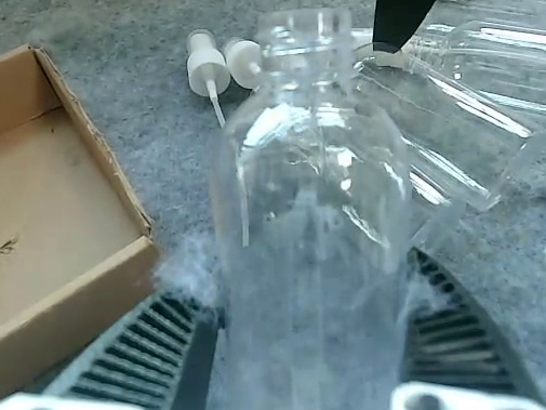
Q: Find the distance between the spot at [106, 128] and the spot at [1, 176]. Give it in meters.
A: 0.060 meters.
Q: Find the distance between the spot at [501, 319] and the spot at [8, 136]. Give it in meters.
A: 0.262 meters.
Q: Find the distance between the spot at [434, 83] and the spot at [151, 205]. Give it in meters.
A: 0.163 meters.
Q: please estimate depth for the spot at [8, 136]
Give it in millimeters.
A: 270 millimeters.
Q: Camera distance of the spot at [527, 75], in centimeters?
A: 26.3 centimeters.
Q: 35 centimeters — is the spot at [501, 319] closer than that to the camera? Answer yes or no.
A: Yes.
